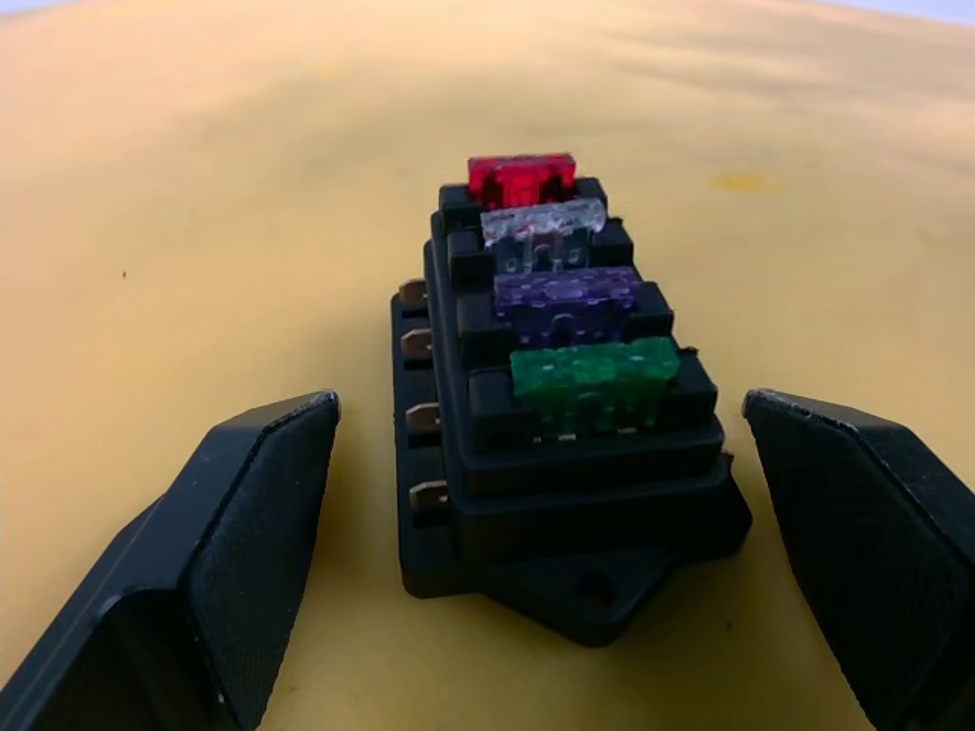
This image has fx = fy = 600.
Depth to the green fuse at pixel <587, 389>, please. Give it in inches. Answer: 3.0 inches
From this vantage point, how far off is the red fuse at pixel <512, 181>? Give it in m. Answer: 0.117 metres
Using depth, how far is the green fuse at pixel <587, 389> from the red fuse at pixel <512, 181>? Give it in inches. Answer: 2.2 inches
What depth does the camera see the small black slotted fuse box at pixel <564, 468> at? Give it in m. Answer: 0.081 metres
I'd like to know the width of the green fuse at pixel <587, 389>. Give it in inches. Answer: 0.5 inches
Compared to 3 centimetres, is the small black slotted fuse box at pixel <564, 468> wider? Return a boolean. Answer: True
